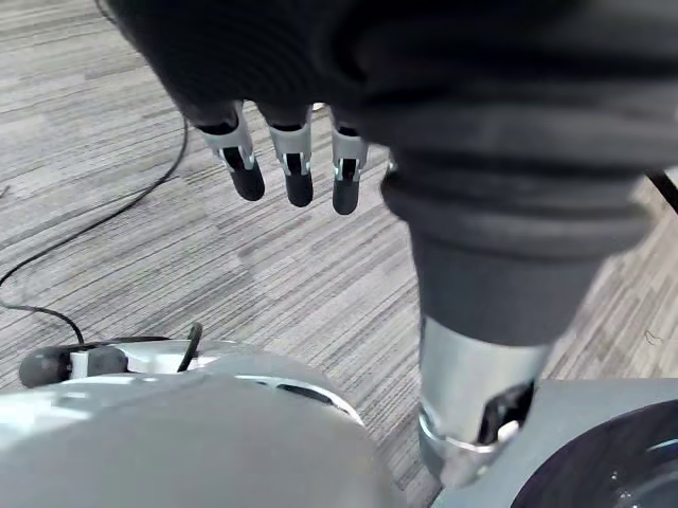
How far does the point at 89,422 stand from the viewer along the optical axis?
0.135 metres

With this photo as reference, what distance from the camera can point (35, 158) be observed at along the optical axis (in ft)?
1.804

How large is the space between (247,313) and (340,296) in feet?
0.612

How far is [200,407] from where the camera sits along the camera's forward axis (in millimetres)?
164

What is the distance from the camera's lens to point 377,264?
2.345ft

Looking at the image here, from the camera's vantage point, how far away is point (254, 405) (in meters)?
0.179

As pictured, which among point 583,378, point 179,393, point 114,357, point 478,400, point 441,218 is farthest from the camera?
point 583,378

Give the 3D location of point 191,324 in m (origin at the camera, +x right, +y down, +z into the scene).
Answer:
(-0.272, 0.105, 0.559)

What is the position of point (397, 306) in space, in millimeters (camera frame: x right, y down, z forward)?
(110, 93, 700)

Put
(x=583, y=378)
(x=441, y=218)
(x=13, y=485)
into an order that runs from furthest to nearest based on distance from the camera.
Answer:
(x=583, y=378), (x=13, y=485), (x=441, y=218)

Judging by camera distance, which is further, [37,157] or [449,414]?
[37,157]

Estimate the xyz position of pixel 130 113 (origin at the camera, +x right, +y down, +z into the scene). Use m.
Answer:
(-0.424, -0.295, 0.629)

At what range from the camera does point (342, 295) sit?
66.7cm

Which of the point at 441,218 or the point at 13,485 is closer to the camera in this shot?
the point at 441,218

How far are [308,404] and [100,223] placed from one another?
1.843ft

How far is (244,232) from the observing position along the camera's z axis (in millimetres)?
639

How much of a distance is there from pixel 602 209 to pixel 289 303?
607 millimetres

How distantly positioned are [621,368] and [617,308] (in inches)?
6.61

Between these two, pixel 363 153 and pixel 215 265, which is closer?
pixel 363 153

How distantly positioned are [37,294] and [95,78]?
1.414 ft

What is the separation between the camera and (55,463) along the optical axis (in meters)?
0.115

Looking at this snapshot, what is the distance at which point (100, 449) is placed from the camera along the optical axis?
125 millimetres
